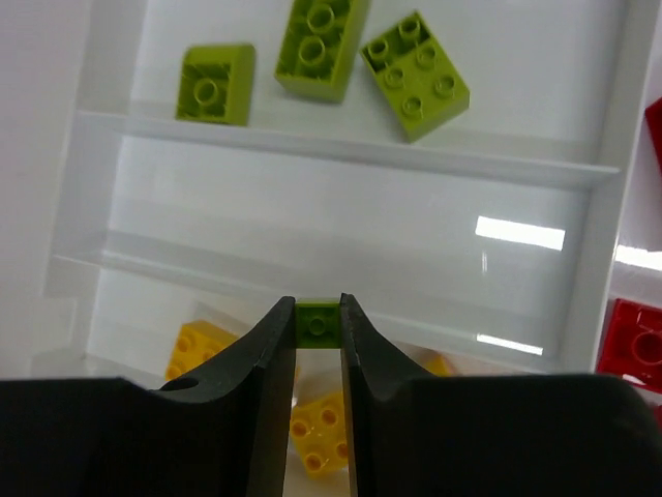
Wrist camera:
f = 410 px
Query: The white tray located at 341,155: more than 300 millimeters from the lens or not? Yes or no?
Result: no
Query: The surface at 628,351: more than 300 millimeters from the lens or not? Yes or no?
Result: no
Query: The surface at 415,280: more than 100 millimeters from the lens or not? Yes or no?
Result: yes
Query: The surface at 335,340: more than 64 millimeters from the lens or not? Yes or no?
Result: yes
